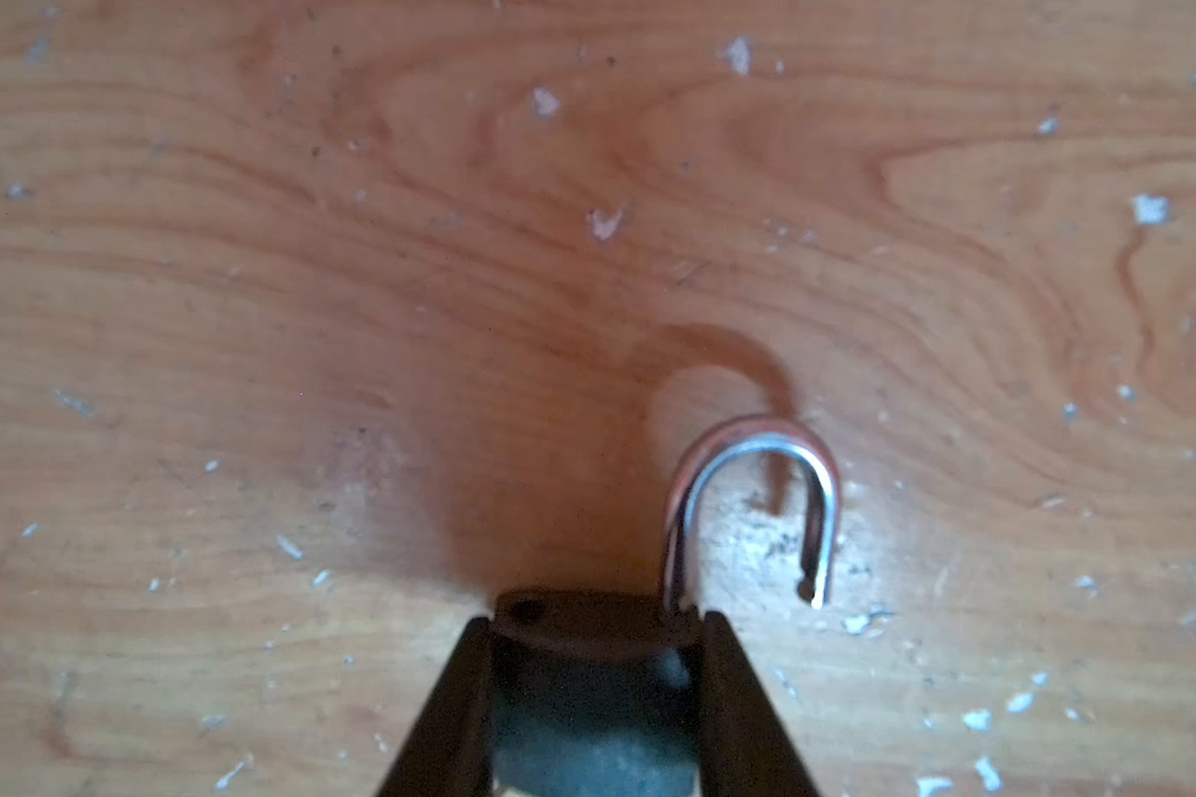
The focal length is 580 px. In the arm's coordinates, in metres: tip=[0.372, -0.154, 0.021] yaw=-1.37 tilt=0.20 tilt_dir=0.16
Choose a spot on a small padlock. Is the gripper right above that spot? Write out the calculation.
Small padlock: pixel (591, 730)
Going straight down, the gripper lands at: (585, 650)
Offset right in the image: about 0.001 m
Offset up in the image: about -0.004 m
Image right, in the arm's axes = (cos(yaw), sin(yaw)) = (cos(-1.37), sin(-1.37)) = (0.199, -0.980)
Image up, in the arm's axes = (-sin(yaw), cos(yaw)) = (0.980, 0.199)
Move = offset right * image right + offset up * image up = 0.001 * (0.199, -0.980) + (-0.004) * (0.980, 0.199) = (-0.004, -0.002) m
Goal = tip + move = (0.372, -0.154) + (-0.004, -0.002) = (0.368, -0.156) m
Distance to move = sqrt((-0.004)^2 + (-0.002)^2) = 0.004 m
Lined up (within 0.02 m)? 0.004 < 0.02, so yes
